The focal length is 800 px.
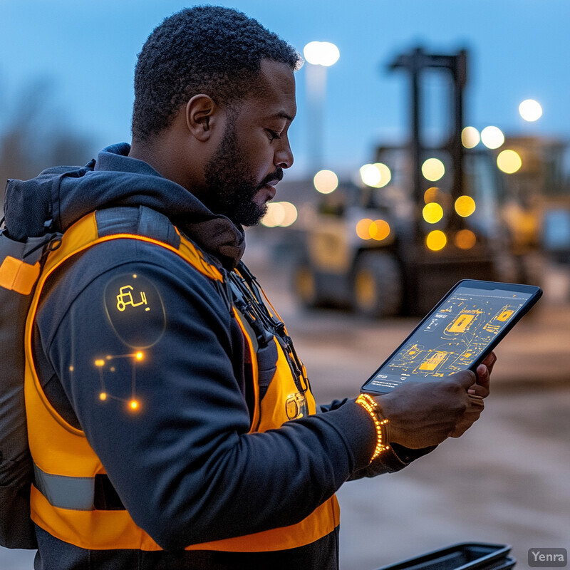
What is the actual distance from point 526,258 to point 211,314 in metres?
12.3

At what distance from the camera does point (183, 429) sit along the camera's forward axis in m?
1.21

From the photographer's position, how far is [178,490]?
3.95 feet

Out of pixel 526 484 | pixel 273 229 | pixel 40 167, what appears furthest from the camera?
pixel 273 229

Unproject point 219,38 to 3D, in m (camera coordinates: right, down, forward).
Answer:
(-0.12, -0.46, 1.49)

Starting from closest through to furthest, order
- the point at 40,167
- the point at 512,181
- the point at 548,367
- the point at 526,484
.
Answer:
the point at 526,484
the point at 548,367
the point at 512,181
the point at 40,167

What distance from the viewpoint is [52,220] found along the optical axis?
1.38m

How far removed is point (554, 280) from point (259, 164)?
747 inches

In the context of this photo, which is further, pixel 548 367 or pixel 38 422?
pixel 548 367

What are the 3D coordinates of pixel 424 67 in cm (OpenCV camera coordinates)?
(195, -305, 1126)

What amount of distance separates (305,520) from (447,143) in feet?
36.2

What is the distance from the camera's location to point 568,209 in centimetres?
1778

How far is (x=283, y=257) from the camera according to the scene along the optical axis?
76.8 ft

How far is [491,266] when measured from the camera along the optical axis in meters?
11.8

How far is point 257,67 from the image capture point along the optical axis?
1.49 m

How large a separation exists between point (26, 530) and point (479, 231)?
440 inches

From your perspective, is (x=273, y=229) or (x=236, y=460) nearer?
(x=236, y=460)

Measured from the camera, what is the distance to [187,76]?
1.48m

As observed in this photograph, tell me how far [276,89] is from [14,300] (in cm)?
61

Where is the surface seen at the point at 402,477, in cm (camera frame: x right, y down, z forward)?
(74, 121, 506)

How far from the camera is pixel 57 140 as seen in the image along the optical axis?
938 inches

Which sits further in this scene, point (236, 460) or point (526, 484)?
point (526, 484)

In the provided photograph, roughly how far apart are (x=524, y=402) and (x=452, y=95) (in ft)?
19.3
